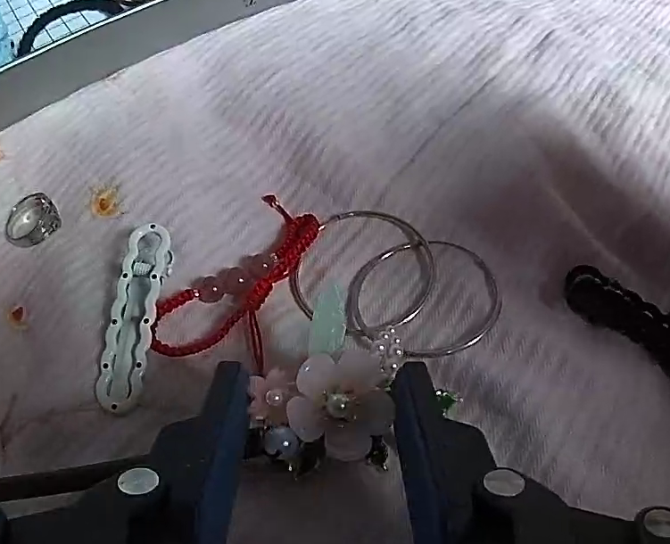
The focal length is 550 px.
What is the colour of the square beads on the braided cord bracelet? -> The beads are round, not square, and pinkish.
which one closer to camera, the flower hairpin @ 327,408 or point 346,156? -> the flower hairpin @ 327,408
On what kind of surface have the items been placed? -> A pale, wrinkled fabric.
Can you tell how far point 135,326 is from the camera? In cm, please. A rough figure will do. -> 15cm
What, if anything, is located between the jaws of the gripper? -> An ornament with pale pink flowers and pearl-like beads is between the jaws.
